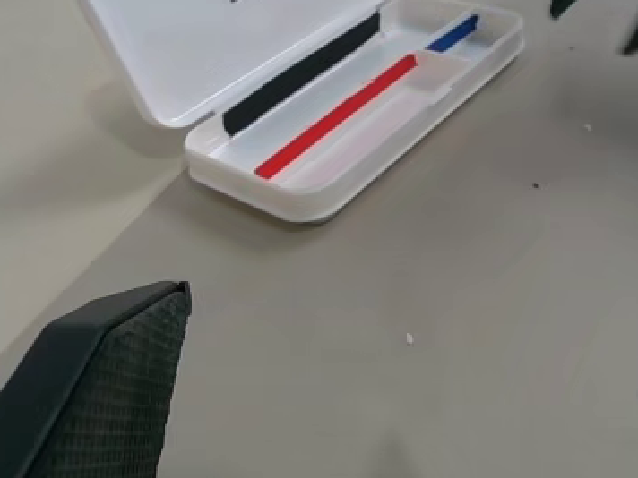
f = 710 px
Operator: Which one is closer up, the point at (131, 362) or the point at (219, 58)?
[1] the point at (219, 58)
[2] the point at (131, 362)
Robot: 2
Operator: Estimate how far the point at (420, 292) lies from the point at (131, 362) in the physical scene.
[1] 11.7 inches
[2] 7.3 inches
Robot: 2
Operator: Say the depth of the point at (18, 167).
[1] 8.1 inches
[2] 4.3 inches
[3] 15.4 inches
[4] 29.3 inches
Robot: 3
